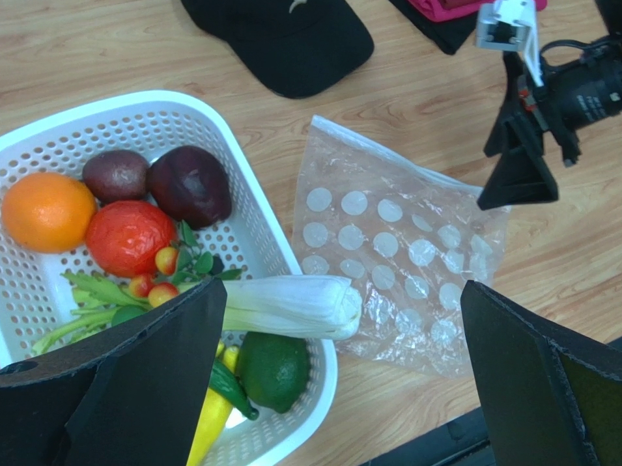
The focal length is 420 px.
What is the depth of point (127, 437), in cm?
8.3
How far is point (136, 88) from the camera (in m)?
0.493
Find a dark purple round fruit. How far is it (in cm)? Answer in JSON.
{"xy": [187, 178], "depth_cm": 39.9}
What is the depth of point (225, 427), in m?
0.409
